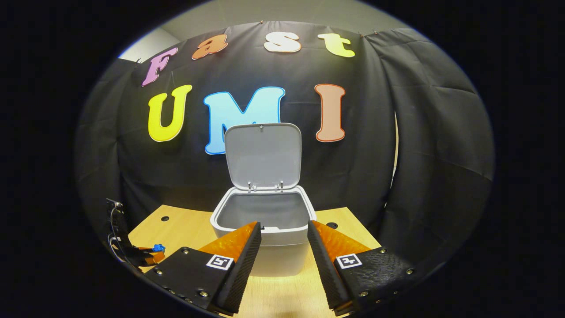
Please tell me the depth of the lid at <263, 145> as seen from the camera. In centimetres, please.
34.2 cm
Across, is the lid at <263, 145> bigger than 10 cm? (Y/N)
Y
